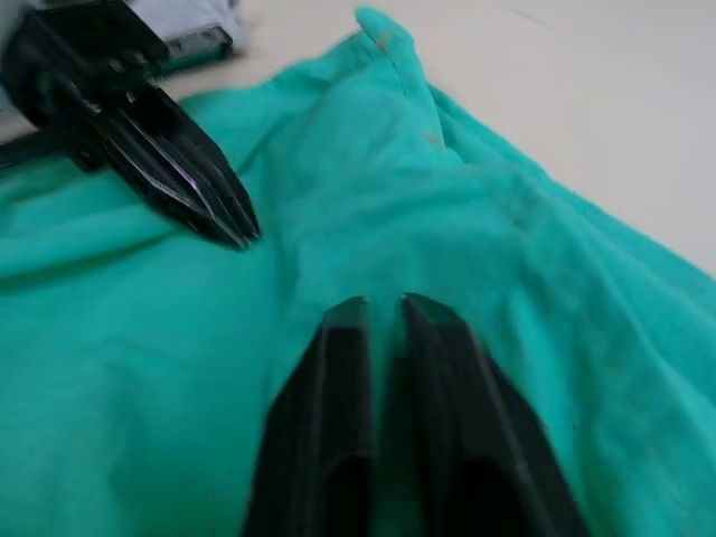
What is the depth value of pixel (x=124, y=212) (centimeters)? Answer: 15.1 centimeters from the camera.
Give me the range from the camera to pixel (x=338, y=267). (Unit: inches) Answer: Depth: 4.6 inches.
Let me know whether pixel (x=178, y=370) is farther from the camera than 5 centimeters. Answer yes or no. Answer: yes
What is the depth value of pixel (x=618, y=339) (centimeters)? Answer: 8.2 centimeters or so.
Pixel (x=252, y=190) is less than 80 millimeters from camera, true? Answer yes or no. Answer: no
